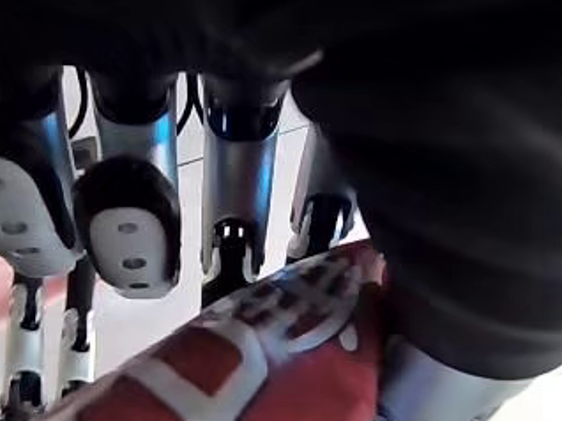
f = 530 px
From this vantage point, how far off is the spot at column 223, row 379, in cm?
7.0 cm.

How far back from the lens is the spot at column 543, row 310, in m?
0.074 m.

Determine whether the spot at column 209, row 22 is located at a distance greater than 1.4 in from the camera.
Yes.

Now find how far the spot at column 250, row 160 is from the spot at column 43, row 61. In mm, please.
48 mm.

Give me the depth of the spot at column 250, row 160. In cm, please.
11.5 cm.

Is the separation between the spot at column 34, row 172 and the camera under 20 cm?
Yes.

